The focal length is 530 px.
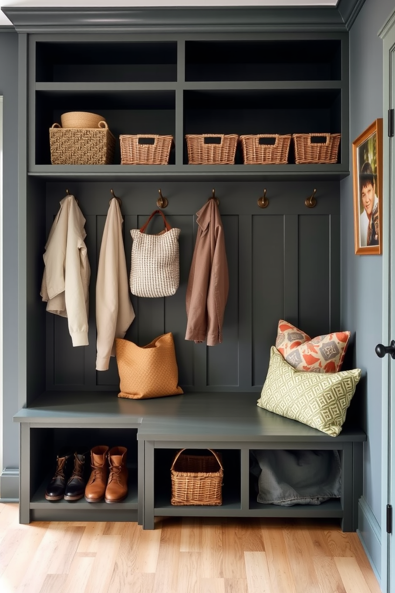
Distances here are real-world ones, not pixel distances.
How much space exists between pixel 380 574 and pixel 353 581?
0.11m

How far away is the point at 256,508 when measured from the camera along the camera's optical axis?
2.43 metres

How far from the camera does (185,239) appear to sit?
2.91 metres

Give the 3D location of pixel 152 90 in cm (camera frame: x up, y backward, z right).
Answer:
(101, -258, -22)

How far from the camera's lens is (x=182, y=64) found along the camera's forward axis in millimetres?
2573

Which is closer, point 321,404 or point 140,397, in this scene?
point 321,404

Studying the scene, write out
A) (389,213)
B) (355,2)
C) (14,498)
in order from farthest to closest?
(14,498) > (355,2) > (389,213)

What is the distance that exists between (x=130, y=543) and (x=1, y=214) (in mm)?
1770

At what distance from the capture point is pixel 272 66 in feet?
9.43

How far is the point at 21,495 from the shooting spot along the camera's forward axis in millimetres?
2492

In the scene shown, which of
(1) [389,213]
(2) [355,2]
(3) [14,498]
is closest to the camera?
(1) [389,213]

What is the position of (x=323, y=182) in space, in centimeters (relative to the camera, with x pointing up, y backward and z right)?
(61, -284, 68)

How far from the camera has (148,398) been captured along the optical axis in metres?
2.79

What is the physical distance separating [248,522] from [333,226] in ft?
5.18

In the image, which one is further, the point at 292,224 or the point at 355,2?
the point at 292,224

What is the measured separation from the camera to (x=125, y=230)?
291cm

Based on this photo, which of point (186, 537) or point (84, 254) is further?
point (84, 254)

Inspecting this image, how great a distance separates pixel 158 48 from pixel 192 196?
0.76 metres

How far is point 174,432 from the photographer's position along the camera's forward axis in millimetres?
2356

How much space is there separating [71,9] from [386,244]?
1844 millimetres

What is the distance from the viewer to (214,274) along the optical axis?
2.69m

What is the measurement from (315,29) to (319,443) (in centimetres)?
195

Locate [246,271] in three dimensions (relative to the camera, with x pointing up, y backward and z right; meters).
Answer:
(0.13, -2.89, 0.27)
